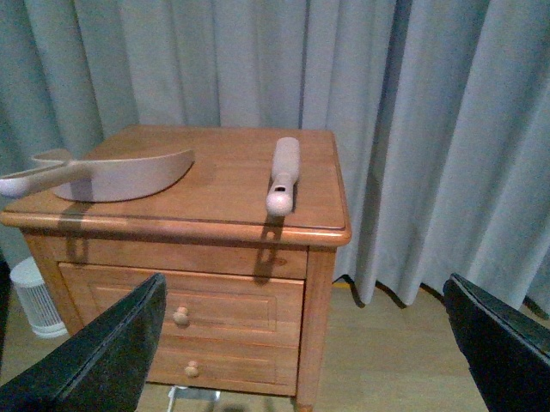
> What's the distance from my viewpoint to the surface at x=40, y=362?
2.6 inches.
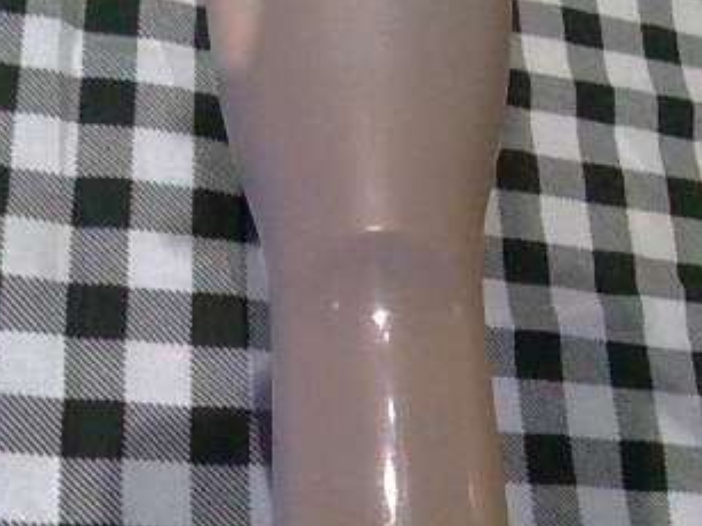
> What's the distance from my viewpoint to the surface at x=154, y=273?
6.2 inches.
